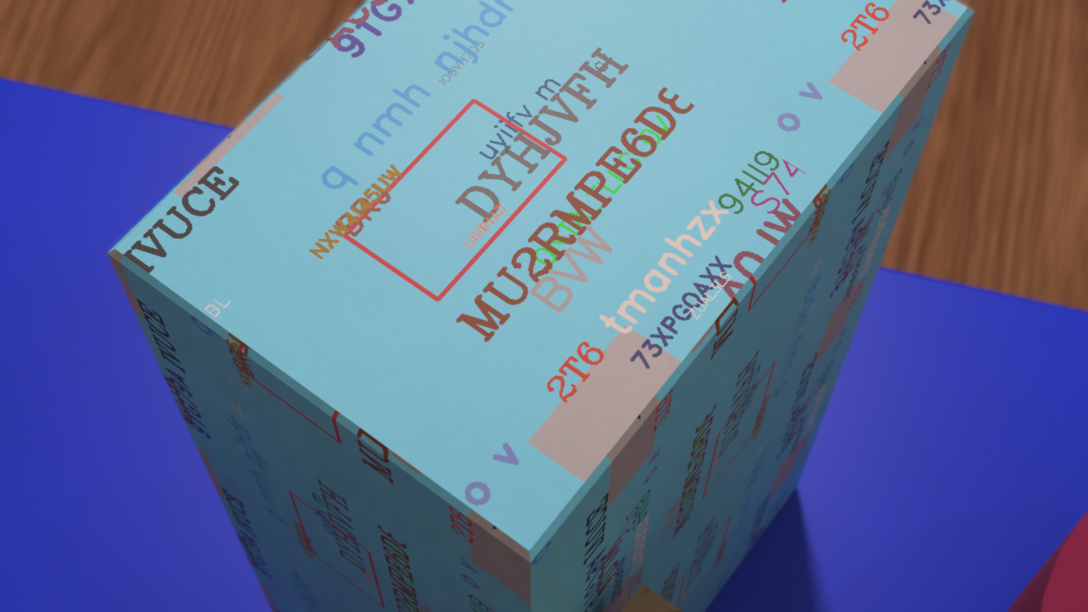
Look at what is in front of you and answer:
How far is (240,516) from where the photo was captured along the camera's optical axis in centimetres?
26.8

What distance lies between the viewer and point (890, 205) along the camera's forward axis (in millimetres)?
248

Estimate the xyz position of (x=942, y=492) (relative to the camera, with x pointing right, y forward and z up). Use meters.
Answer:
(0.088, 0.361, -0.041)

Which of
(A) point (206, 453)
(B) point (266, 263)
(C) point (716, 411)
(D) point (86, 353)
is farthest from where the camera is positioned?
(D) point (86, 353)

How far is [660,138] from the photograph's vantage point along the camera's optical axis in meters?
0.205

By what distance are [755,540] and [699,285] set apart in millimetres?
169

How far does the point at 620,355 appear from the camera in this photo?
190 mm

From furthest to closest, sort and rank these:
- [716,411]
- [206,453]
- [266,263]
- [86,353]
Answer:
1. [86,353]
2. [206,453]
3. [716,411]
4. [266,263]

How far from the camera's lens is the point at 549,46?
211 mm

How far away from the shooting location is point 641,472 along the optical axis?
20.3cm

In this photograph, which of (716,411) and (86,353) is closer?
(716,411)

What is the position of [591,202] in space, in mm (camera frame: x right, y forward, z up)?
(6, 200, 13)

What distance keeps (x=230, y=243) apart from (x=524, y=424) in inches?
1.68

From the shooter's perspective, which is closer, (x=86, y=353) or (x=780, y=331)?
(x=780, y=331)

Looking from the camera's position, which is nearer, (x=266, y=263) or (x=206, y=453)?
(x=266, y=263)

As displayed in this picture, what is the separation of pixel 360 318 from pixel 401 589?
55 millimetres

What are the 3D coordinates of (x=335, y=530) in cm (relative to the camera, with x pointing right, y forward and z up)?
(-2.9, 23.0, -3.2)

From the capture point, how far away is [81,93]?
127.0 cm

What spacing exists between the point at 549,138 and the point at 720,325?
33 mm

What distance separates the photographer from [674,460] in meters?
0.218

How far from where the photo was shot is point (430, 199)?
20.0 centimetres

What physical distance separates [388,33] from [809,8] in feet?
0.180
